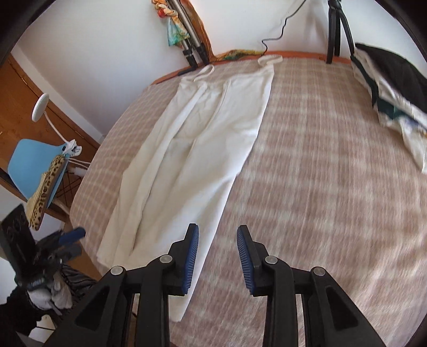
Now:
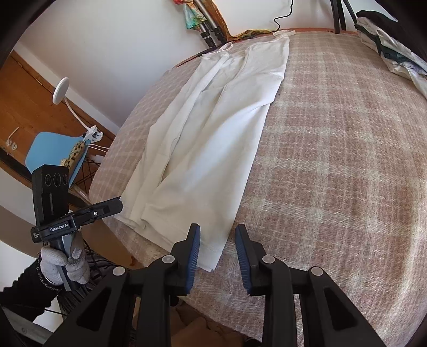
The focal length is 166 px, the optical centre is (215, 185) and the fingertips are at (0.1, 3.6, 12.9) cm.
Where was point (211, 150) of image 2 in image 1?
[177, 226]
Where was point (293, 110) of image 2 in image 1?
[258, 186]
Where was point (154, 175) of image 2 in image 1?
[128, 234]
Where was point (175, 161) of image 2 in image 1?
[146, 222]
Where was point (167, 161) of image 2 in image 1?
[139, 221]
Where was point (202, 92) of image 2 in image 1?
[173, 141]
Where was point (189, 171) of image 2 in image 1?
[157, 244]
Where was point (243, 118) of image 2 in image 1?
[206, 196]
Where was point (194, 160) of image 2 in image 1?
[162, 234]
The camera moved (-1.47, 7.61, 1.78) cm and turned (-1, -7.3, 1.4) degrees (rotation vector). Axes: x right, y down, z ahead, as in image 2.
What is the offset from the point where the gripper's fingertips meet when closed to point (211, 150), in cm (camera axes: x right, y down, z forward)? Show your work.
In image 1: (177, 226)
Lens distortion: small
Without the rotation = (177, 226) rotated by (1, 7.3, -1.4) degrees = (200, 223)
Parallax in y = 223 - 150 = 73 px
Pixels from centre = 223 - 185 = 38 px
Depth = (focal length · move down - pixels from centre · move ahead) / parallax = (166 · 7.61 - 38 · 1.78) / 73 = (1263.26 - 67.64) / 73 = 1195.62 / 73 = 16.4 cm
Right of the camera = (x - centre x) · depth / focal length = (211 - 215) · 16.4 / 166 = -0.4 cm
Down from the camera = (y - centre y) · depth / focal length = (150 - 185) · 16.4 / 166 = -3.5 cm
Offset = (right, down, depth) - fingertips = (-0.4, -3.5, 16.4) - (0.1, 3.6, 12.9) = (-0.5, -7.1, 3.5) cm
Between the fingers? no
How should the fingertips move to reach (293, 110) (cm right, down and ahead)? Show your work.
In image 1: (258, 186)
Lens distortion: too large to triangulate
Estimated depth ≈ 14.9 cm
Right of the camera ≈ 8.2 cm
Down from the camera ≈ -7.9 cm
Offset = (right, down, depth) - fingertips = (8.2, -7.9, 14.9) - (0.1, 3.6, 12.9) = (8.1, -11.5, 2.0) cm
Between the fingers? no
